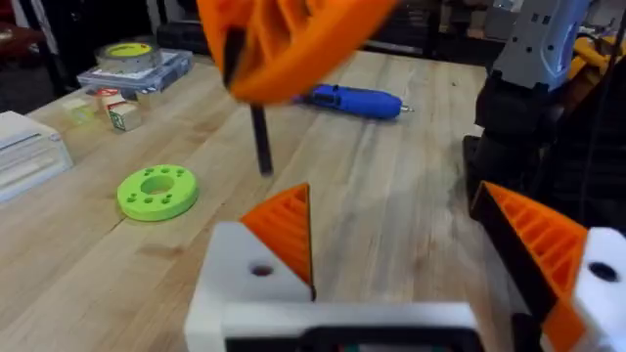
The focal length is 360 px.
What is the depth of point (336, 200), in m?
0.440
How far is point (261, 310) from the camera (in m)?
0.107
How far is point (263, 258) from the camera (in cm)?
12.7
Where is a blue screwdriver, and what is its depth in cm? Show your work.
Position in the image: (373, 104)
Edges: (353, 114), (357, 88)
Apparent size = √((357 − 353)² + (114 − 88)²) = 26 px
Actual size ≈ 4.4 cm
Depth = focal length × actual size ÷ apparent size = 360 × 4.4 ÷ 26 = 60.9 cm
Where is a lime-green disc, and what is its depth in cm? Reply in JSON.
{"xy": [157, 192], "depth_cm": 43.4}
